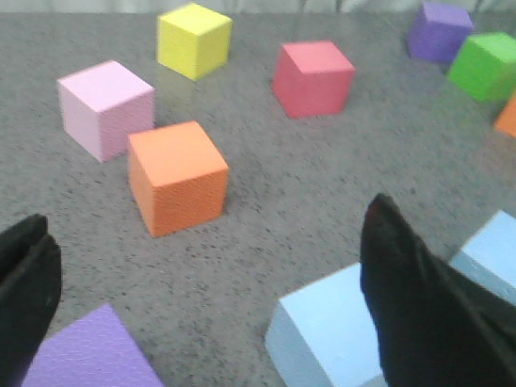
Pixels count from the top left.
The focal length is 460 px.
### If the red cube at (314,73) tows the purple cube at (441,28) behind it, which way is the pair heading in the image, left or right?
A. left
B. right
A

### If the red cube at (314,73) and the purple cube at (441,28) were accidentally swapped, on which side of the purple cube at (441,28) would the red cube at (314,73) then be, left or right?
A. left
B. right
B

